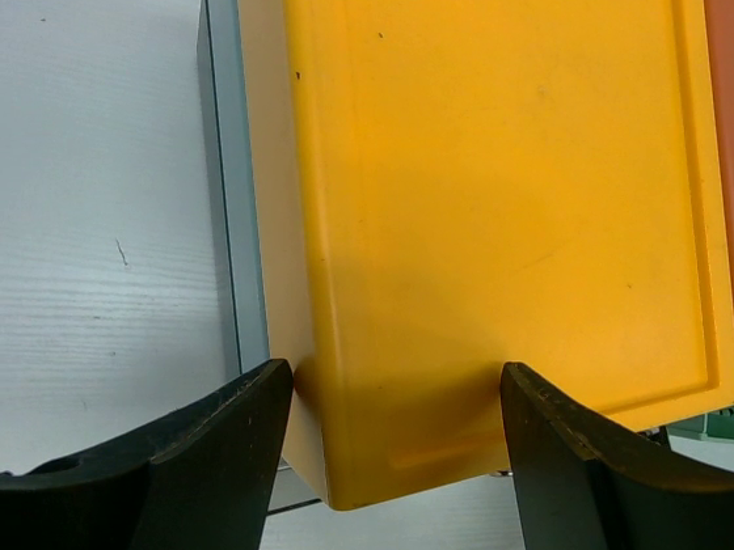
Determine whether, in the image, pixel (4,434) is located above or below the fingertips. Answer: below
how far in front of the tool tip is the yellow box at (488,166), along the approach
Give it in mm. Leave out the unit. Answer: 44
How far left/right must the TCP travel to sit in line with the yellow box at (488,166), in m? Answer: right 0.027
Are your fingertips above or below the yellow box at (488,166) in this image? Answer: below
